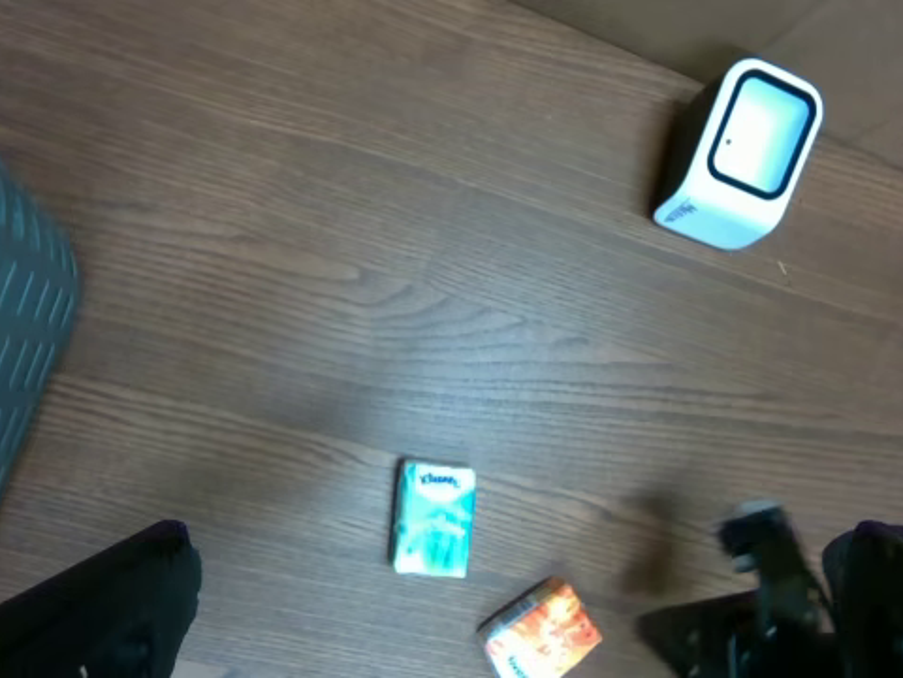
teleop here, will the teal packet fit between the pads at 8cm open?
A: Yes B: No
A
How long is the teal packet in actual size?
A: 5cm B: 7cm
B
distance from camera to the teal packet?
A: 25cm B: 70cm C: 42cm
C
